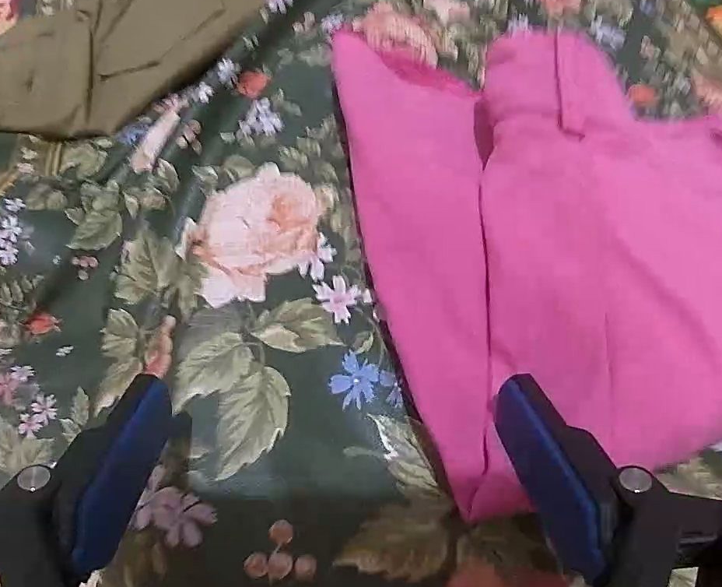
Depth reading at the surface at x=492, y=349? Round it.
approximately 0.12m
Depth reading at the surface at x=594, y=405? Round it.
approximately 0.12m
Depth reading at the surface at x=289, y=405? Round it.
approximately 0.14m
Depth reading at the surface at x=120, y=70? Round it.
approximately 0.32m
